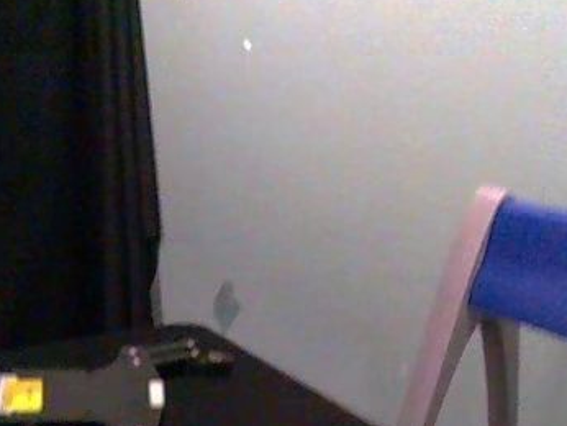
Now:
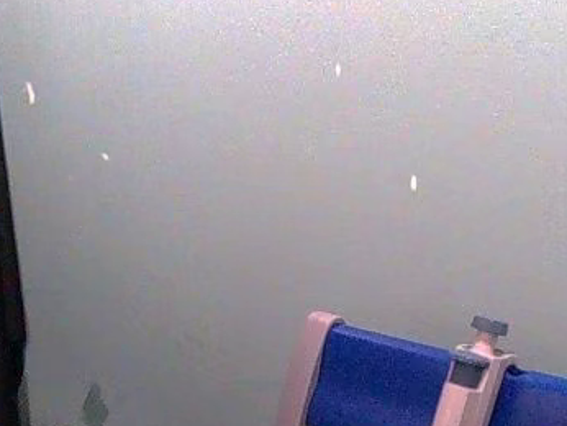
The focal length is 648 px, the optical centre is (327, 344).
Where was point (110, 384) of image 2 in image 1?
[243, 280]
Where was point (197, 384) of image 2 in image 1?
[332, 279]
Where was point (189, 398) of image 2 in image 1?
[323, 294]
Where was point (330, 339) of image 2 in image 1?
[500, 215]
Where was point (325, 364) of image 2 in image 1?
[492, 241]
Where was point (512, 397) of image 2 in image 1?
out of view
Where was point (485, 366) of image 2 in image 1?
out of view
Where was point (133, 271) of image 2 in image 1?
[271, 164]
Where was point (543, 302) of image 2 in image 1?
out of view
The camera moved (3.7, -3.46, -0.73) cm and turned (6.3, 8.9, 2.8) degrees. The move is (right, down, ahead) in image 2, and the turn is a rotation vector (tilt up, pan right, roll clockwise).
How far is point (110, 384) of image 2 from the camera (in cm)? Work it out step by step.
In image 1: (243, 280)
Lens distortion: small
With the camera's turn undone = (243, 280) rotated by (-6.3, -8.9, -2.8) degrees = (137, 357)
Disparity in x = 137 - 110 = 27 px
Pixels from centre = 137 - 327 = -190 px
Depth = (focal length * move right - pixels from centre * move ahead) / disparity = (648 * 3.7 - (-190) * (-0.73)) / 27 = (2397.6 - 138.7) / 27 = 2258.9 / 27 = 83.7 cm
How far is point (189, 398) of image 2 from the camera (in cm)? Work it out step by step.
In image 1: (323, 294)
Lens distortion: small
With the camera's turn undone = (323, 294) rotated by (-6.3, -8.9, -2.8) degrees = (221, 368)
Disparity in x = 221 - 189 = 32 px
Pixels from centre = 221 - 327 = -106 px
Depth = (focal length * move right - pixels from centre * move ahead) / disparity = (648 * 3.7 - (-106) * (-0.73)) / 32 = (2397.6 - 77.38) / 32 = 2320.22 / 32 = 72.5 cm
